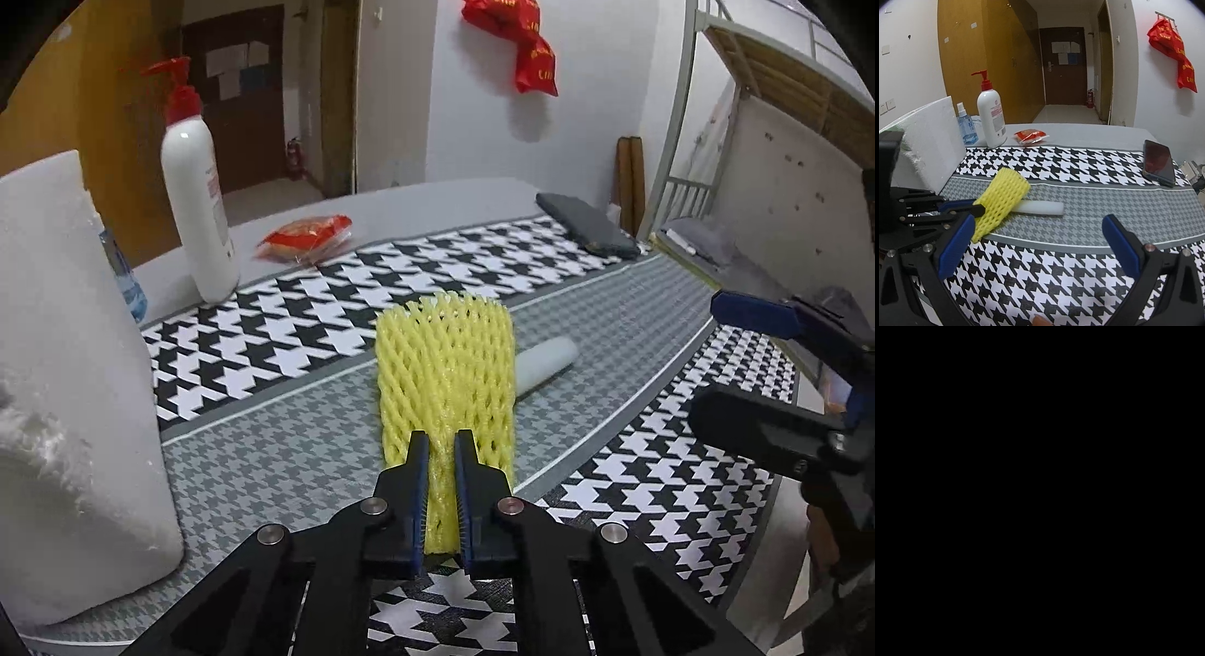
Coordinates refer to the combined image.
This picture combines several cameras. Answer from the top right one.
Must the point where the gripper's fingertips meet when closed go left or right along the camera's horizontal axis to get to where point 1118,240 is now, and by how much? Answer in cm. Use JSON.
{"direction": "right", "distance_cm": 5.0}

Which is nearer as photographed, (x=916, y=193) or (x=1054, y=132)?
(x=916, y=193)

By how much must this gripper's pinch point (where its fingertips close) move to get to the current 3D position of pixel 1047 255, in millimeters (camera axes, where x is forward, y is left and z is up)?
(25, -9, -62)

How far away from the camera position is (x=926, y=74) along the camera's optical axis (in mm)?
985

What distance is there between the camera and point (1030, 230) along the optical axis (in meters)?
0.183

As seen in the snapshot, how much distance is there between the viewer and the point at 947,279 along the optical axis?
119 millimetres

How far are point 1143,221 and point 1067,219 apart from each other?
0.112m

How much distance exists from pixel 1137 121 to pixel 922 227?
1374 mm

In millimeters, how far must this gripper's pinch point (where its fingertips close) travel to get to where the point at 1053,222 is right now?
74

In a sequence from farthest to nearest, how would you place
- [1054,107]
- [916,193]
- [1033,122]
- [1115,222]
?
[1054,107] > [1033,122] > [916,193] > [1115,222]

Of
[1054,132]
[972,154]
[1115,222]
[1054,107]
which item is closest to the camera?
[1115,222]

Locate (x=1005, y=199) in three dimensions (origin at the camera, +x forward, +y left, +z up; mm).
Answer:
(193, 47, -48)

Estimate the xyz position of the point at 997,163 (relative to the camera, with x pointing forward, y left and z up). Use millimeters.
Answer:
(317, 93, -1)

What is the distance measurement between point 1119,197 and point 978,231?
21.0 centimetres

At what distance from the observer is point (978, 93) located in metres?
1.301

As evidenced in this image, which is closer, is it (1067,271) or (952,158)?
(1067,271)

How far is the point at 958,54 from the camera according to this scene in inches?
41.88

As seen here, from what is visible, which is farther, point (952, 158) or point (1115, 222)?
point (952, 158)

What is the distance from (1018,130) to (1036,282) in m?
0.404

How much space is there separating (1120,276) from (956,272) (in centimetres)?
19.1

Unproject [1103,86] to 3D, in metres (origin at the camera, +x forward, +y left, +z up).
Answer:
(2.229, -1.040, 1.311)

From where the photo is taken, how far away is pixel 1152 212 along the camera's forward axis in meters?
0.178

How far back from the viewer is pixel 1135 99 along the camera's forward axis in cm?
100.5

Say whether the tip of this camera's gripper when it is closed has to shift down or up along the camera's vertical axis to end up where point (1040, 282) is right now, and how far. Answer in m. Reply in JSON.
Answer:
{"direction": "down", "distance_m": 0.081}

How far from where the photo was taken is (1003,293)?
11.3 centimetres

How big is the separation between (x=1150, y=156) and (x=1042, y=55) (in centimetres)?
369.6

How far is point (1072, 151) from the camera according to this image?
0.335m
